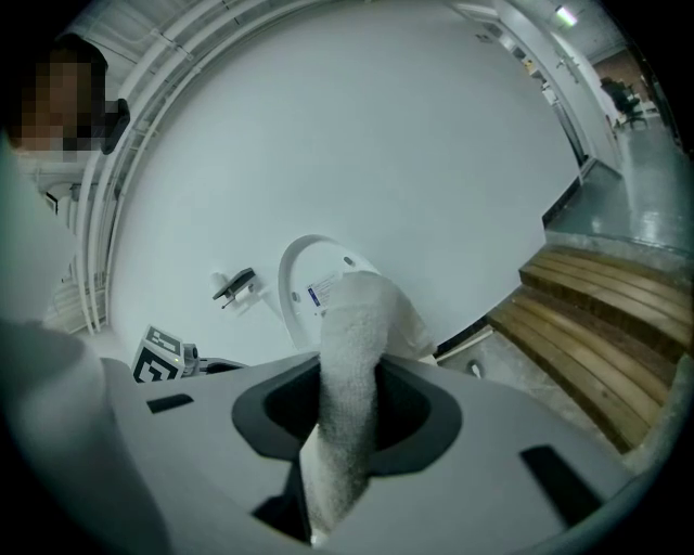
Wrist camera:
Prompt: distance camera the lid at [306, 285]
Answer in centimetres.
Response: 65.0 centimetres

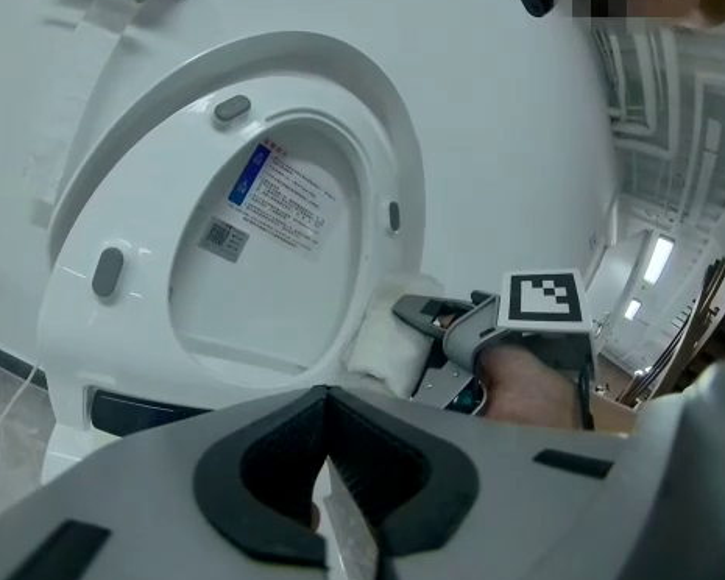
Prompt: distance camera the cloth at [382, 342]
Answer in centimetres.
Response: 26.0 centimetres

